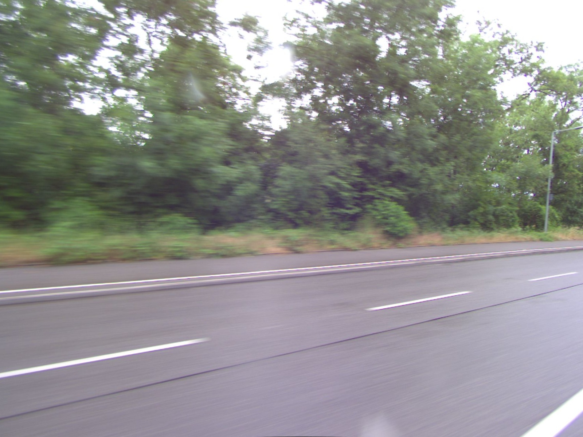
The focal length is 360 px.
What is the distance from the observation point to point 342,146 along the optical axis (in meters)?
18.6

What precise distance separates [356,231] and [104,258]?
9.26m

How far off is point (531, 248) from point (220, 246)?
48.7 feet

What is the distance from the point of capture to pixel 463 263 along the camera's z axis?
11.9 metres

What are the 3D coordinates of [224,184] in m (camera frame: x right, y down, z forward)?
(-2.77, -1.36, 15.06)

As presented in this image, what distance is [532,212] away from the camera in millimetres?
28431

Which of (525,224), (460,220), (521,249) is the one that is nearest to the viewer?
(521,249)

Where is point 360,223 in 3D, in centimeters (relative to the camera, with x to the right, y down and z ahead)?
(320, 24, 1657)

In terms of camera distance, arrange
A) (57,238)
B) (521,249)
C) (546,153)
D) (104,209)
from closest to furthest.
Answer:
(57,238) < (104,209) < (521,249) < (546,153)

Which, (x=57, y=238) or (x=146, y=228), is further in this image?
(x=146, y=228)

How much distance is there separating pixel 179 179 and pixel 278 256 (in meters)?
4.39

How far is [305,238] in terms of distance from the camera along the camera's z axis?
13377 millimetres

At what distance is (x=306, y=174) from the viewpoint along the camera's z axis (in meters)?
15.4

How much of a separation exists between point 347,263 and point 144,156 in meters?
6.89

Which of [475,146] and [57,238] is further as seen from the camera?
[475,146]

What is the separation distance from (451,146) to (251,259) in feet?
50.9

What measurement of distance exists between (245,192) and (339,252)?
13.3ft

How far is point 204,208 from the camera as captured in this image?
1424 cm

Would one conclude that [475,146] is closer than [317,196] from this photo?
No

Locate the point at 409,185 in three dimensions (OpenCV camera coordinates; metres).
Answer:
(6.03, -1.63, 18.09)

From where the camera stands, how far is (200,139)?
42.4ft

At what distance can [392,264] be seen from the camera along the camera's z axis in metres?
11.1

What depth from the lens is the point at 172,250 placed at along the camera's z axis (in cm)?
1033
